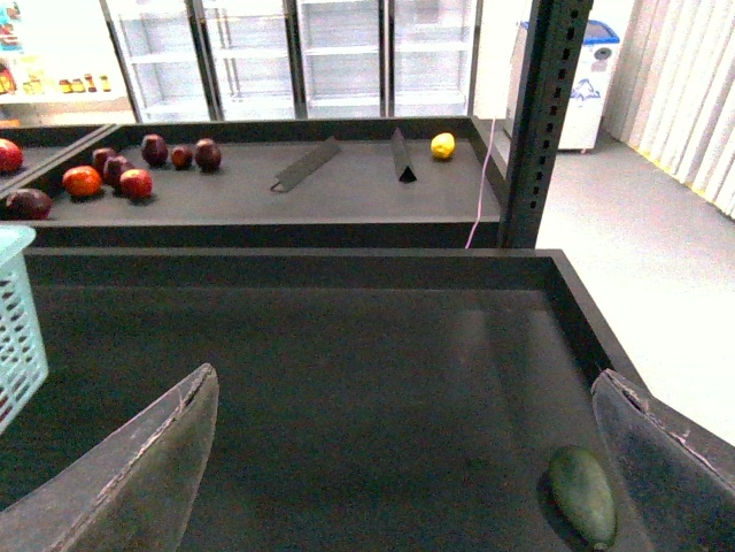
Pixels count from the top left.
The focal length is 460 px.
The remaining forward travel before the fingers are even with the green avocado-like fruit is 205 mm.
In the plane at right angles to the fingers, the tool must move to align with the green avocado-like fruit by 202 mm right and 335 mm down.
